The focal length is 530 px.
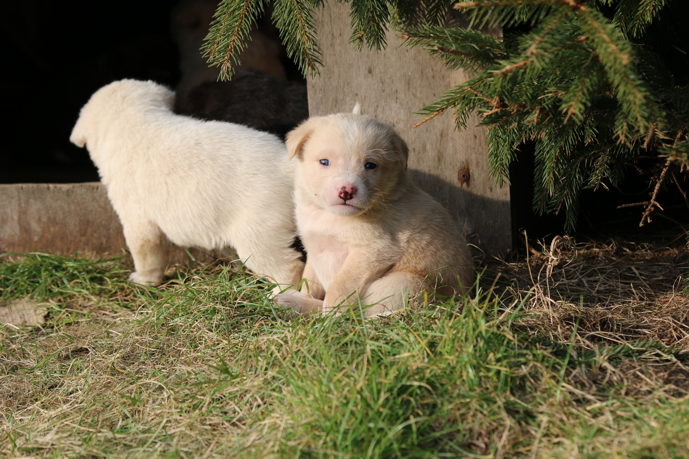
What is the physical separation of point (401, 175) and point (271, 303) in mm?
957

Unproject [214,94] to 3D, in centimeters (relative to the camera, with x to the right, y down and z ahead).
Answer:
(-99, -103, 407)

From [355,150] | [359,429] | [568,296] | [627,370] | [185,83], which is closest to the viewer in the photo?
[359,429]

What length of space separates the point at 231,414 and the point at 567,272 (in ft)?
7.63

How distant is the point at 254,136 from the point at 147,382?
1753mm

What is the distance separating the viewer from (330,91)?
12.0 ft

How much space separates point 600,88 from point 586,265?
1564mm

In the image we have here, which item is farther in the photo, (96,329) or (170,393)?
(96,329)

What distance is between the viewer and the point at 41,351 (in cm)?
297

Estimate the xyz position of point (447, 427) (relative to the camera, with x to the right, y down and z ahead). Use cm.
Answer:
(34, 66, 178)

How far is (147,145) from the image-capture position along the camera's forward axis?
11.5 feet

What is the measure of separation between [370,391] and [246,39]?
4729 millimetres

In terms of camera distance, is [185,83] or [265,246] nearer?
[265,246]

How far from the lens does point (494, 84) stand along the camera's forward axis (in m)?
2.04

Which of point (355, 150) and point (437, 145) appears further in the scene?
point (437, 145)

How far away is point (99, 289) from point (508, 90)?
10.2 ft

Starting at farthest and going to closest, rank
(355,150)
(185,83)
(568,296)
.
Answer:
(185,83) > (568,296) > (355,150)

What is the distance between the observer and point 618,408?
185 cm

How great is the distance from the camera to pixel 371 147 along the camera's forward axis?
2.55m

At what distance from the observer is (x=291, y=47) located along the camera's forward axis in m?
2.70

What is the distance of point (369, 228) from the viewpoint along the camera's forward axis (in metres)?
2.70

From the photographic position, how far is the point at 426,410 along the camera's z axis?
1.83 meters

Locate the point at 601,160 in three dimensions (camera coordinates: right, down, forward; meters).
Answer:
(1.34, -0.36, 2.79)
